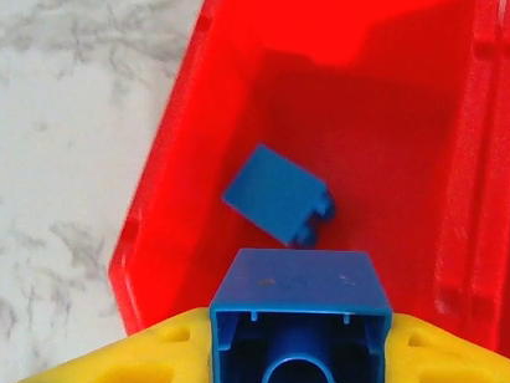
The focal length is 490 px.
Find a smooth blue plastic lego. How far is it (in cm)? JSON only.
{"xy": [322, 297], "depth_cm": 8.7}
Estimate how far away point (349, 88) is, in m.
0.263
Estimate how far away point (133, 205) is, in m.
0.183
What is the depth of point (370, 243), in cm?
23.3
